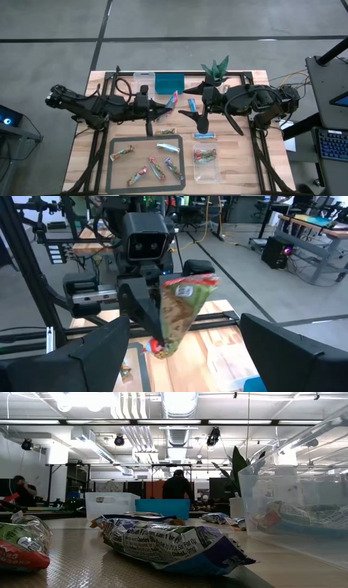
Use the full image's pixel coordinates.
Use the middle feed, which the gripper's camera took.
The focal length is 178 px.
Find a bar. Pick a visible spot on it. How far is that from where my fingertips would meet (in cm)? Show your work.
Where the fingertips would meet: at (189, 323), depth: about 10.9 cm
Bar: at (179, 314), depth: about 13.0 cm
Ahead = object depth - fingertip depth = 13.0 - 10.9 = 2.1 cm
Right of the fingertips: about -0.5 cm
Down from the fingertips: about -0.3 cm
Total distance = sqrt(ahead^2 + right^2 + down^2) = sqrt(2.1^2 + (-0.5)^2 + (-0.3)^2) = 2.2 cm
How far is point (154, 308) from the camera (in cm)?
18.1
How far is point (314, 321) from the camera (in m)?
2.116
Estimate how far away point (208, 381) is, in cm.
58.1
